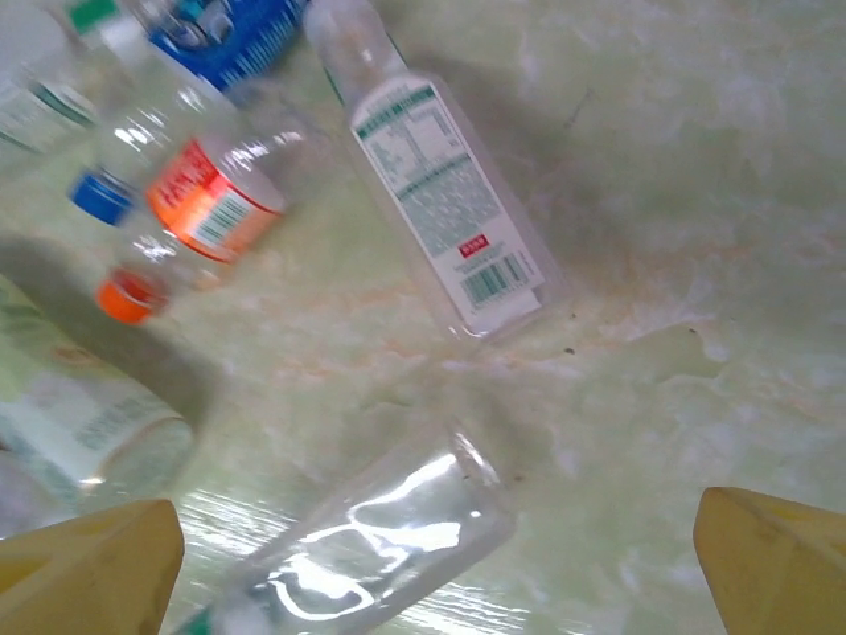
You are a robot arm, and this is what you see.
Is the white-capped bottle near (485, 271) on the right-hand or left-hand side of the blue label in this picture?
right
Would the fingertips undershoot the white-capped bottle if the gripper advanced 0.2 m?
no
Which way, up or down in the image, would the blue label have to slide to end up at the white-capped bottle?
down
